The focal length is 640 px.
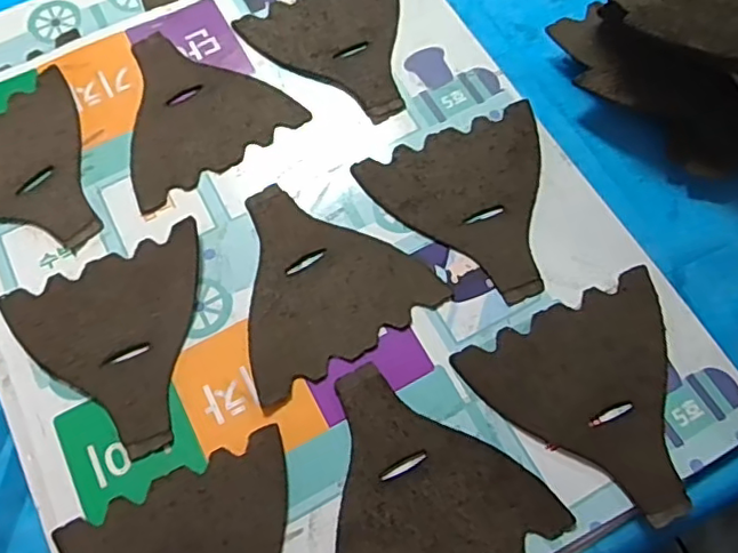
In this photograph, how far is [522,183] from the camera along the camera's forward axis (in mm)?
433

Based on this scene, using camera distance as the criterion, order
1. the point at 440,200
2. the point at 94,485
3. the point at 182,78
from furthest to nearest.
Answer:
the point at 182,78
the point at 440,200
the point at 94,485

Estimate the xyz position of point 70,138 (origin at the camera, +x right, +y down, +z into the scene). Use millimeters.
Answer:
(-213, -98, 458)

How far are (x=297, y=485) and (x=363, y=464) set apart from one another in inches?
1.53

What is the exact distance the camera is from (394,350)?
39.3 centimetres

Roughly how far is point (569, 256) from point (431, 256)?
0.292 feet

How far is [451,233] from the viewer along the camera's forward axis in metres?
0.422

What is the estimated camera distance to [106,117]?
0.464 meters

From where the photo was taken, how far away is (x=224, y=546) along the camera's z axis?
351mm

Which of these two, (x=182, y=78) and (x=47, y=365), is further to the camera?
(x=182, y=78)

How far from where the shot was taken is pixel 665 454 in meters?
0.364

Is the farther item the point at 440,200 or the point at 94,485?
the point at 440,200

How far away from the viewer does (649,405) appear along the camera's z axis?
37.5cm

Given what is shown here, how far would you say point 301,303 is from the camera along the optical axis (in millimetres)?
406

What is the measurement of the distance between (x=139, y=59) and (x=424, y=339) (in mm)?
300

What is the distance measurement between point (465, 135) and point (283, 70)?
14.3cm

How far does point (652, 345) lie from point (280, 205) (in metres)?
0.252

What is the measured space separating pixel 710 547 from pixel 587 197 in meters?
0.649

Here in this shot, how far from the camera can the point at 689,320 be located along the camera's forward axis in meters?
0.398

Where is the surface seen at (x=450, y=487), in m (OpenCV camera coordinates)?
(0.046, 0.118, 0.360)

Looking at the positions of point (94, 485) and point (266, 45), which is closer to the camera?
point (94, 485)

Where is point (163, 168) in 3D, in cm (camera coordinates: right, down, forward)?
(-14.2, -7.5, 44.6)

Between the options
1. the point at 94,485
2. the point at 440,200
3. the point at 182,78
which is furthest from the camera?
the point at 182,78
